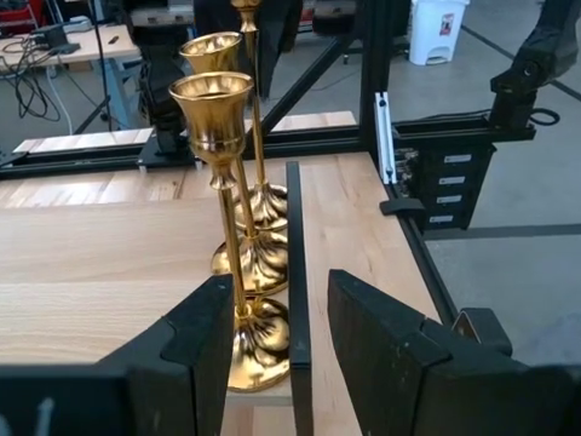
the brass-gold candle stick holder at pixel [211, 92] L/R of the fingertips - left
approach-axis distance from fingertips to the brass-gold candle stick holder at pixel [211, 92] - 0.062 m
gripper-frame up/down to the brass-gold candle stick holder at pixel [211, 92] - up by 0.051 m
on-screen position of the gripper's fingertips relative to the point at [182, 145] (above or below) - below
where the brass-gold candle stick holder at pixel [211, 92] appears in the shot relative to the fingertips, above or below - above
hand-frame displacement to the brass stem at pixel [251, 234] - left by 0.008 m, down by 0.048 m, forward by 0.163 m
